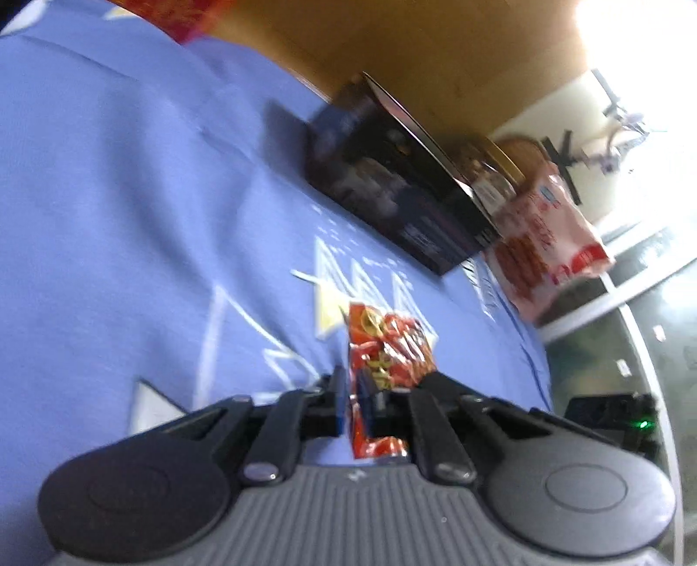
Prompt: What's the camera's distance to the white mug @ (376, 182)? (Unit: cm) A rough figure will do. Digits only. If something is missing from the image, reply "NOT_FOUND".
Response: NOT_FOUND

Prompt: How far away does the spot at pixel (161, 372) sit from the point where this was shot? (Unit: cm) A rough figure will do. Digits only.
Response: 10

